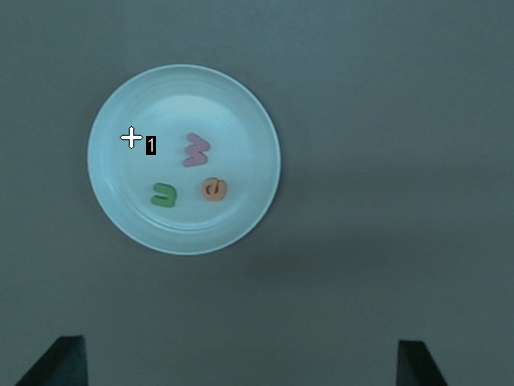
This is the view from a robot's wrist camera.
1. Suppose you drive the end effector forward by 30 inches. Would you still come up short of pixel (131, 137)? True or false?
false
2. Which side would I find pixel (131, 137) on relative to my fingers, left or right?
left
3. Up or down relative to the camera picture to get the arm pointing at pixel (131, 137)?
up
